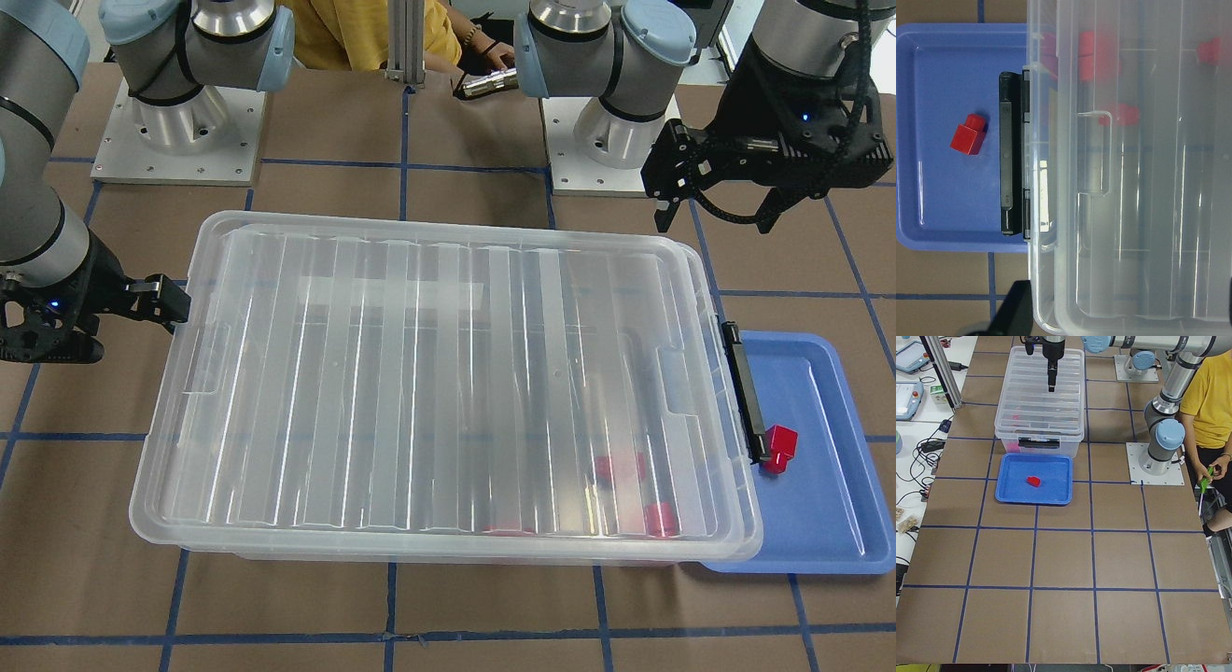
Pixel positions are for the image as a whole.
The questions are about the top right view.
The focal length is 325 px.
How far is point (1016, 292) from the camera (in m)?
0.132
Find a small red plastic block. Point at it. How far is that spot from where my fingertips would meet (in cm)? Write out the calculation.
Where the fingertips would meet: pixel (1128, 285), depth: about 16.0 cm
Small red plastic block: pixel (970, 135), depth: about 46.5 cm
Ahead = object depth - fingertip depth = 46.5 - 16.0 = 30.5 cm
Right of the fingertips: about -20.4 cm
Down from the fingertips: about -10.6 cm
Total distance = sqrt(ahead^2 + right^2 + down^2) = sqrt(30.5^2 + (-20.4)^2 + (-10.6)^2) = 38.2 cm
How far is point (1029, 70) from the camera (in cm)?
32.5
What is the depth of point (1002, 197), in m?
0.350
